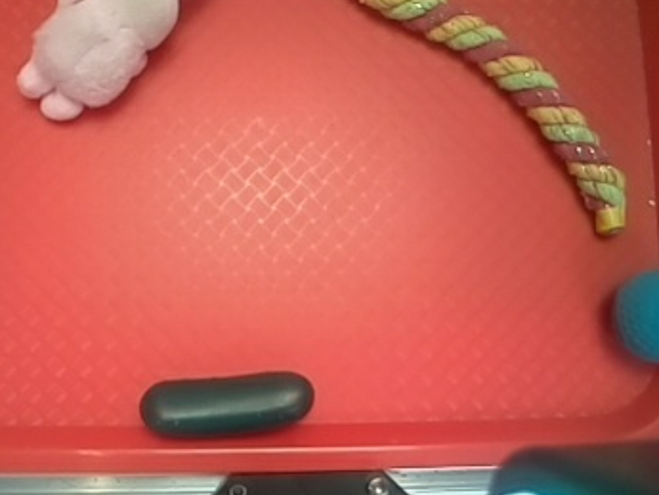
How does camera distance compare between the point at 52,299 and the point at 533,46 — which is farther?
the point at 533,46

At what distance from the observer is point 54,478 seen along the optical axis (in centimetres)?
26.0

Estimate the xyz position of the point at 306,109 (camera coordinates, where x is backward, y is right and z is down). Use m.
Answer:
(-0.302, -0.011, -0.064)

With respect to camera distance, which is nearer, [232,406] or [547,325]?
[232,406]

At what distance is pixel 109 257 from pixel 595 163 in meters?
0.22

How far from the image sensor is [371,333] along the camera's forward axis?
0.29m

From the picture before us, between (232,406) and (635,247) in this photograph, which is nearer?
(232,406)

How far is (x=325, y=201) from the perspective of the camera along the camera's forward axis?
0.970 feet

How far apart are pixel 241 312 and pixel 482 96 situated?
0.15 meters

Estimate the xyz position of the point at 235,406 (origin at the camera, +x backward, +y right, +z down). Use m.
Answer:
(-0.254, -0.038, 0.065)

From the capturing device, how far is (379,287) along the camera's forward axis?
11.51 inches

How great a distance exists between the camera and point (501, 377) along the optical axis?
0.961 feet

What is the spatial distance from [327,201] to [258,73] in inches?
2.69

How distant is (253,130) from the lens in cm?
29.7

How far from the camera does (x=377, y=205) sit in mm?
298

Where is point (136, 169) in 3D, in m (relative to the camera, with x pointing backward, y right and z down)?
(-0.288, -0.088, -0.037)

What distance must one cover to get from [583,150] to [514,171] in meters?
0.03

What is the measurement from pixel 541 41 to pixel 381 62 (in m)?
0.08

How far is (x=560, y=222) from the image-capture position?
1.010 feet

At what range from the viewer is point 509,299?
0.30m

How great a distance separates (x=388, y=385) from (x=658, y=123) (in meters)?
0.18
